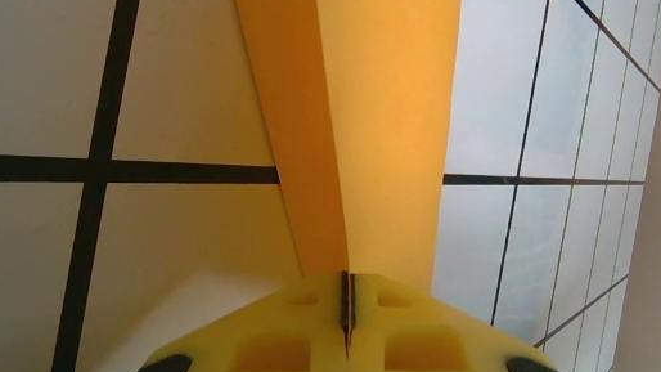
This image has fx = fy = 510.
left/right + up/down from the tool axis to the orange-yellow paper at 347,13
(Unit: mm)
0 millimetres left, then 40 millimetres up
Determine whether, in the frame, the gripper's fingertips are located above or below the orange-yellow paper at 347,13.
below
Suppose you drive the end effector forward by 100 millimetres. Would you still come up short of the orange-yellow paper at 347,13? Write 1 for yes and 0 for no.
0
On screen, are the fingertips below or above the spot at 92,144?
below
